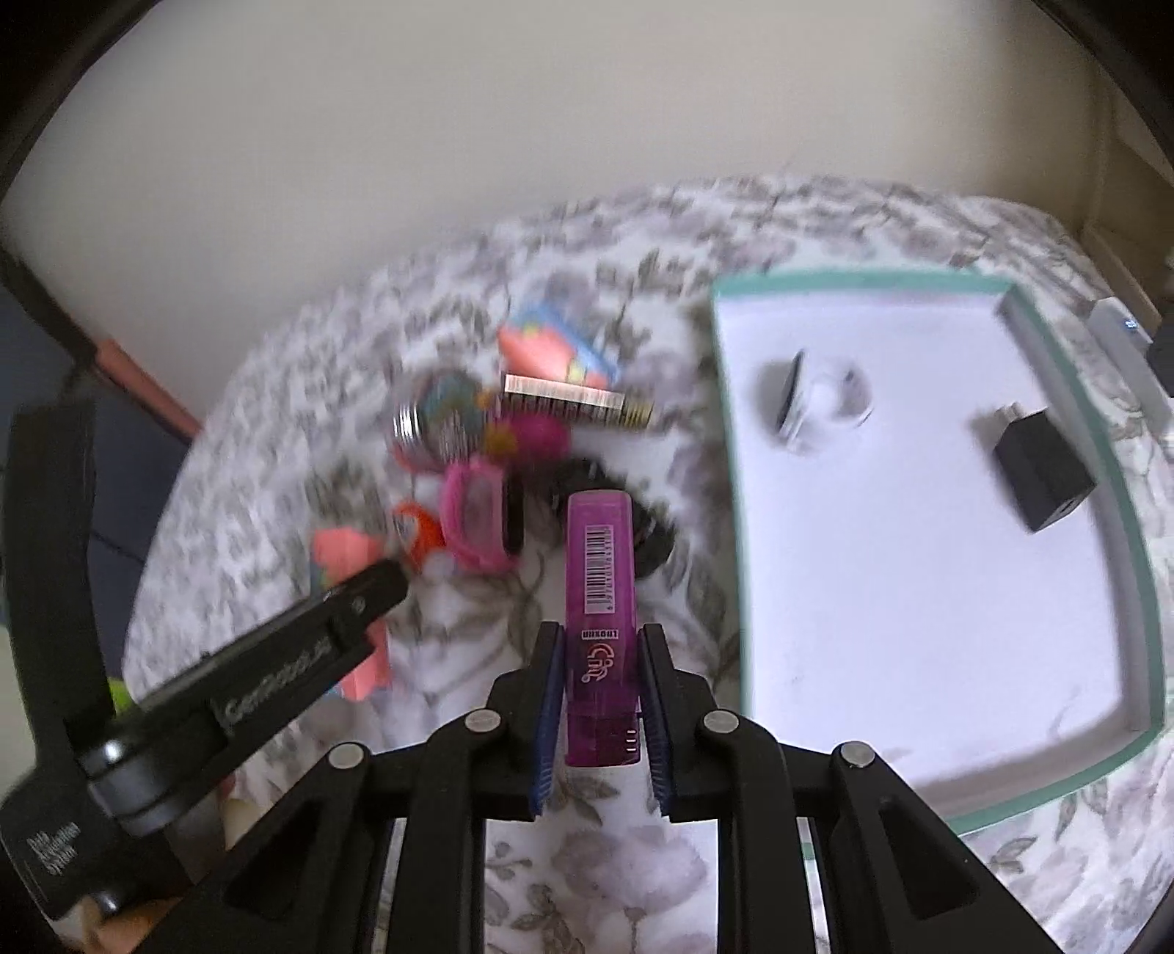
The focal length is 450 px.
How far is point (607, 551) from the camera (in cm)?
12.9
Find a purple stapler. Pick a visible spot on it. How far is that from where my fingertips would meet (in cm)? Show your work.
Where the fingertips would meet: at (599, 641), depth ≈ 12.9 cm
Purple stapler: at (600, 624), depth ≈ 12.0 cm
Ahead = object depth - fingertip depth = 12.0 - 12.9 = -0.9 cm
Right of the fingertips ≈ 0.0 cm
Down from the fingertips ≈ -0.7 cm
Straight-line distance = √(ahead² + right² + down²) = √((-0.9)² + 0.0² + (-0.7)²) = 1.1 cm
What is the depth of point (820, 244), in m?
0.275
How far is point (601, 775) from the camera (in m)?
0.180
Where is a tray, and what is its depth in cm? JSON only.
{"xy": [930, 563], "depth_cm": 16.6}
